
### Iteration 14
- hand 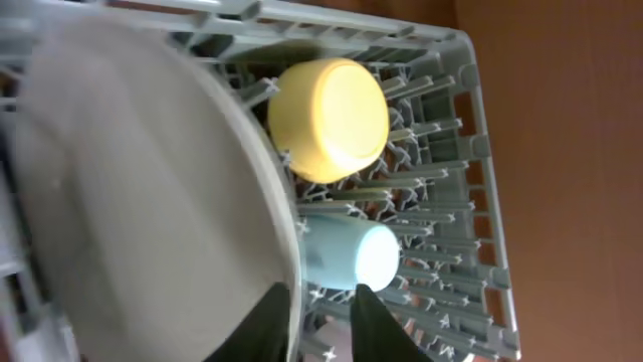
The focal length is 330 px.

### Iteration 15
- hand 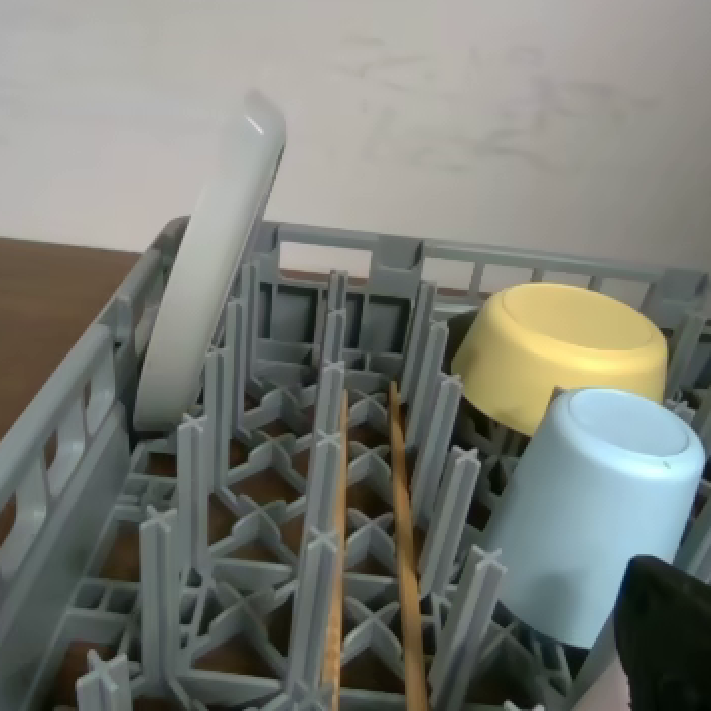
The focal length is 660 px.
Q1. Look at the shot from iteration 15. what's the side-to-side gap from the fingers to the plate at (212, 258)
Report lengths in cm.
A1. left: 3.7 centimeters

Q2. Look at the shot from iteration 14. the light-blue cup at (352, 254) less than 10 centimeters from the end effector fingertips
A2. no

